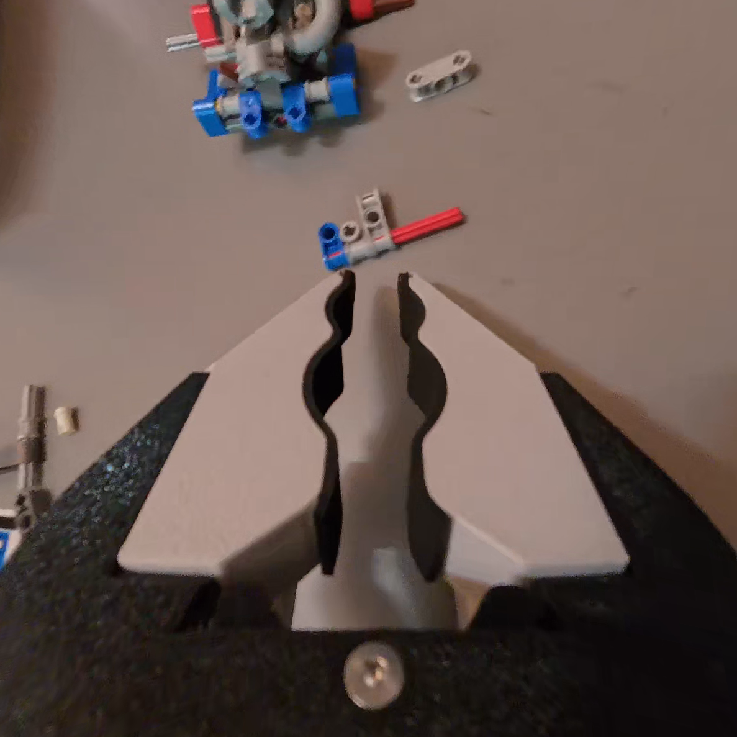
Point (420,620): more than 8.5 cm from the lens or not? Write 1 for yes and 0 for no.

1

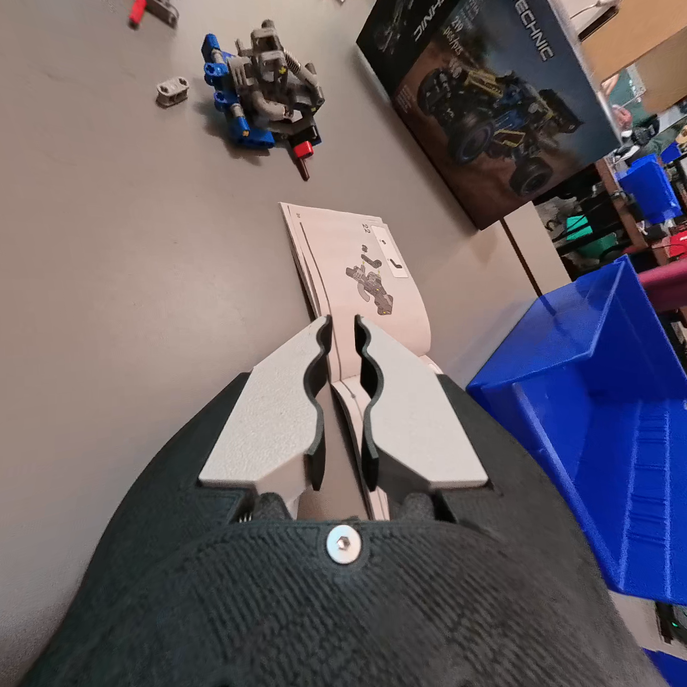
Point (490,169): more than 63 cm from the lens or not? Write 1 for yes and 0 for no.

0

